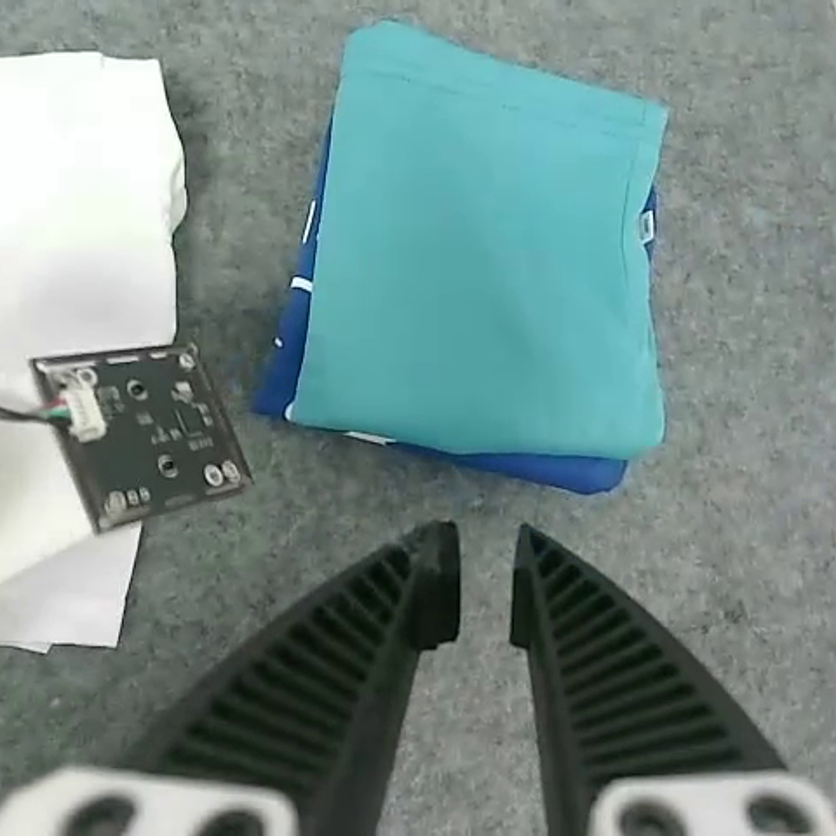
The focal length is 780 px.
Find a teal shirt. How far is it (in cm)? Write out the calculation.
Position in the image: (485, 262)
Endpoints: (448, 458), (547, 73)
Apparent size = sqrt((547 - 448)^2 + (458 - 73)^2) = 398 px
Real size ≈ 17.1 cm
Distance = focal length * real size / apparent size = 780 * 17.1 / 398 = 33.5 cm
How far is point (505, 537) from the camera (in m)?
0.337
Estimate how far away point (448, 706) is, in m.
0.311
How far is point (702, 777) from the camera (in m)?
0.078
